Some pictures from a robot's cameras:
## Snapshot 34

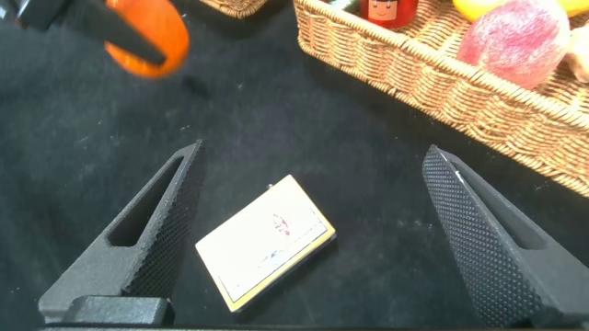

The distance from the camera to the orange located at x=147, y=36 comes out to 25.5 centimeters.
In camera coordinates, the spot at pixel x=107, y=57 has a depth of 38.7 centimeters.
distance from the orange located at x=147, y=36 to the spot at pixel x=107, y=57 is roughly 17.8 centimeters
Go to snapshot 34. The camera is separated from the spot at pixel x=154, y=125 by 32.5 centimeters.
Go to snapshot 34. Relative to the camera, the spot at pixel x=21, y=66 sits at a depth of 41.0 centimeters.
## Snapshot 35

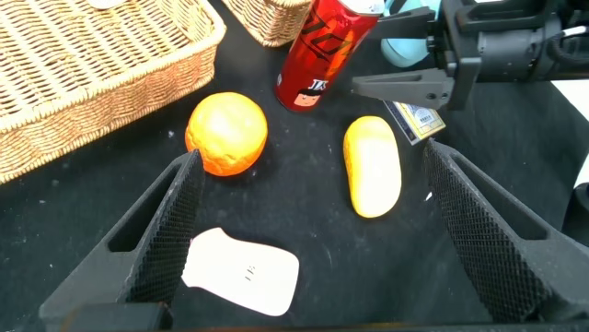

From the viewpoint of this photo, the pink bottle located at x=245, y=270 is 24.3 centimeters away.
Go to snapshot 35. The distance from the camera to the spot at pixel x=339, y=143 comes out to 36.6 centimeters.
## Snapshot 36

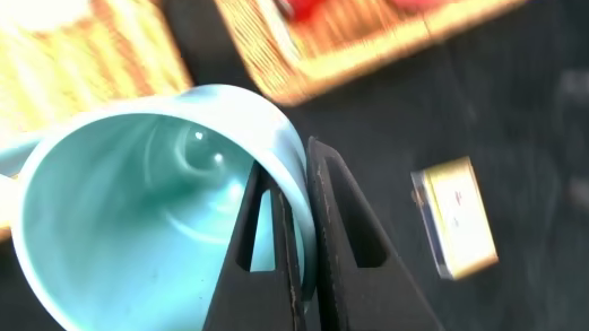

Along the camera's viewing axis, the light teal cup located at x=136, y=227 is 12.8 centimeters out.
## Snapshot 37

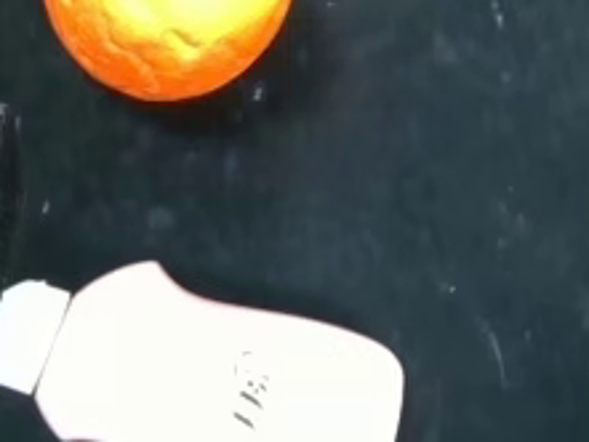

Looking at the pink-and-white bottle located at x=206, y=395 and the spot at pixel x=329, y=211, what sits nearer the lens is the pink-and-white bottle located at x=206, y=395.
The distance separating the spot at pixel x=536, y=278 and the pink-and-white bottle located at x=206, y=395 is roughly 12.9 centimeters.
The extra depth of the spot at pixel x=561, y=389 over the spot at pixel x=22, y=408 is 5.0 centimeters.
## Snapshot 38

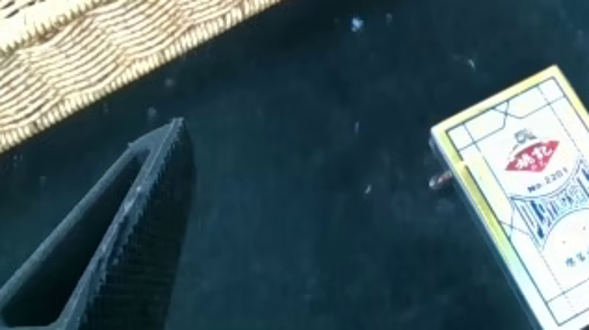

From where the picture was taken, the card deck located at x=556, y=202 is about 22.8 centimeters away.
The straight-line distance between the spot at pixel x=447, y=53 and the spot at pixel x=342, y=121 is 5.8 centimeters.
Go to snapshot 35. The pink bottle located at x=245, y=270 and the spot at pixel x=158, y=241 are 17.5 centimeters apart.
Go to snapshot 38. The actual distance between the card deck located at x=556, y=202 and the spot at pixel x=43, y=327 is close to 20.3 centimeters.
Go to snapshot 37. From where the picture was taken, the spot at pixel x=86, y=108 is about 26.4 centimeters away.
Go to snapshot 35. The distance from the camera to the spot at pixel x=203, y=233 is 25.0 centimeters.
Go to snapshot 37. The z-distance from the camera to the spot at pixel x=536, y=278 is 29.7 centimeters.
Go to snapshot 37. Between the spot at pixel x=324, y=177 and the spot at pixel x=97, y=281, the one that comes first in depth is the spot at pixel x=97, y=281.
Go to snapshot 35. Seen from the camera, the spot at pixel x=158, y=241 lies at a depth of 8.1 centimeters.
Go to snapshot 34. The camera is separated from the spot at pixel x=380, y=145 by 26.6 centimeters.
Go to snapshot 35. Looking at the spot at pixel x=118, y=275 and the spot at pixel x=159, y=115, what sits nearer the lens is the spot at pixel x=118, y=275.
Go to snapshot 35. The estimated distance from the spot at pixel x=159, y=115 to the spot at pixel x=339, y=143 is 20.5 centimeters.
